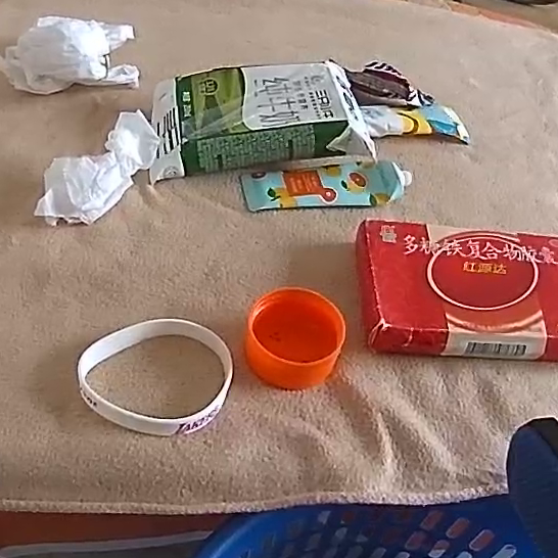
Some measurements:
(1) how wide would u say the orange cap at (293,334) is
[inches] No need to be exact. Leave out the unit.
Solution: 2
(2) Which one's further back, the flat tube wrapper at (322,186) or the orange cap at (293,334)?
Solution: flat tube wrapper
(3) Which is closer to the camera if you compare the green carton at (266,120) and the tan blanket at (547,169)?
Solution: green carton
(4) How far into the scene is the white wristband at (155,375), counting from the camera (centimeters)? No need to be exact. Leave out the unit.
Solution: 29
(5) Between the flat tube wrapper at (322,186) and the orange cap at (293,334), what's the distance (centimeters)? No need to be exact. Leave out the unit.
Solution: 12
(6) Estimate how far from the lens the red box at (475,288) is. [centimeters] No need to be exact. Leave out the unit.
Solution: 32
